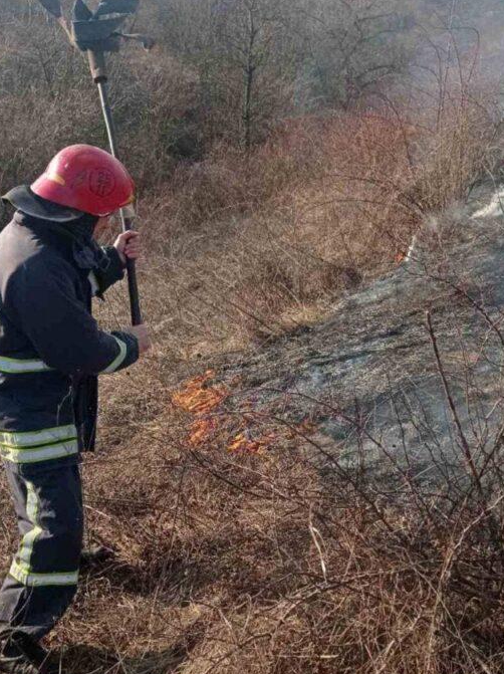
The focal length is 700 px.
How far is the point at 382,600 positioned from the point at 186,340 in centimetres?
448

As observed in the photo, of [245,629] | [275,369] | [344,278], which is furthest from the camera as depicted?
[344,278]

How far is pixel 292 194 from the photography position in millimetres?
11111

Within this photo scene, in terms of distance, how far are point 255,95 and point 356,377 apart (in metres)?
13.9

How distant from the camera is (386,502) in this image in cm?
261

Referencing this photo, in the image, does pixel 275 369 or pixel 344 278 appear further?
pixel 344 278

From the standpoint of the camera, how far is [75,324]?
252 centimetres

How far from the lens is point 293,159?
13.0m

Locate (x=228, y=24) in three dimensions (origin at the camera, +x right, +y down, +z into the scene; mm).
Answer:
(-691, -8925, 20332)

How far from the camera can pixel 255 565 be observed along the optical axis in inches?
118

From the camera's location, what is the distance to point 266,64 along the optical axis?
17.4 meters

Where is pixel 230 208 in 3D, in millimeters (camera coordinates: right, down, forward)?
(-388, -2263, 12419)

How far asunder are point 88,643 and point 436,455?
6.47 ft

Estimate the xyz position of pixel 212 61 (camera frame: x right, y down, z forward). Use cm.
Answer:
(-106, -722, 1862)

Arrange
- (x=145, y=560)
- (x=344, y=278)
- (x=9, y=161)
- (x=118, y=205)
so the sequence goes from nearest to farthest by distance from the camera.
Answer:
(x=118, y=205), (x=145, y=560), (x=344, y=278), (x=9, y=161)

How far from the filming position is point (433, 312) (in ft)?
17.9

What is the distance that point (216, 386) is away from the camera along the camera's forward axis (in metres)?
5.20

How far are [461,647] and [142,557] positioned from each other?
1662 millimetres

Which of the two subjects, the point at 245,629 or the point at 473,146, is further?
the point at 473,146

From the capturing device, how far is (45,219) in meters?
2.55

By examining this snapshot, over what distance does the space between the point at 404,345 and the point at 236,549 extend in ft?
8.24

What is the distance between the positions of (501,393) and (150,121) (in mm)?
14363

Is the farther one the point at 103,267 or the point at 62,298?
the point at 103,267
